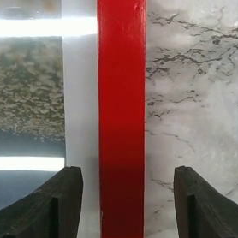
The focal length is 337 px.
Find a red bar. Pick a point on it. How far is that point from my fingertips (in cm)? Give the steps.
Where the fingertips would meet: pixel (127, 176), depth ~ 14.9 cm
Red bar: pixel (121, 53), depth ~ 14.0 cm
Forward = object depth - fingertip depth = 14.0 - 14.9 = -0.9 cm
Right of the fingertips ~ -0.3 cm
Down from the fingertips ~ -5.2 cm
Total distance = sqrt(forward**2 + right**2 + down**2) = sqrt((-0.9)**2 + (-0.3)**2 + (-5.2)**2) = 5.3 cm
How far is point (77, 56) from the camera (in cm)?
15.7
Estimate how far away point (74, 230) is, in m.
0.134
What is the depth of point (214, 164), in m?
0.181
